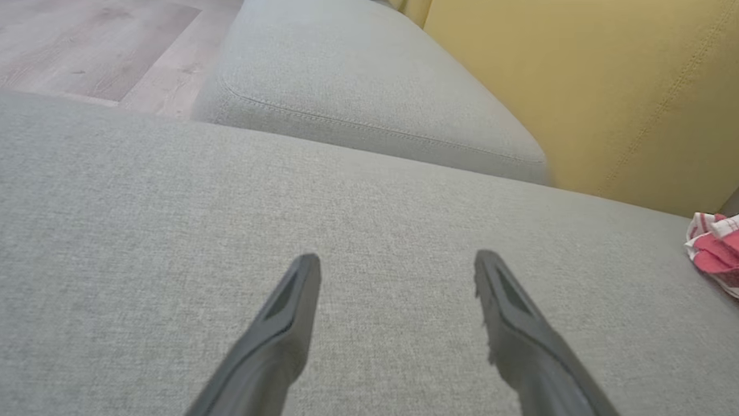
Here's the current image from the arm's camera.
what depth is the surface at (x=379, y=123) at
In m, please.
Roughly 0.554m from the viewpoint.

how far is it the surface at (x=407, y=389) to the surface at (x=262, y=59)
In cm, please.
Roughly 53.4cm.

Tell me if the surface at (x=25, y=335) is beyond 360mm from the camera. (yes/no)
No

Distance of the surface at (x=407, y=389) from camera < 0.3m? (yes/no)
Yes

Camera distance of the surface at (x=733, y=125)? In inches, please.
I'd estimate 21.9in.

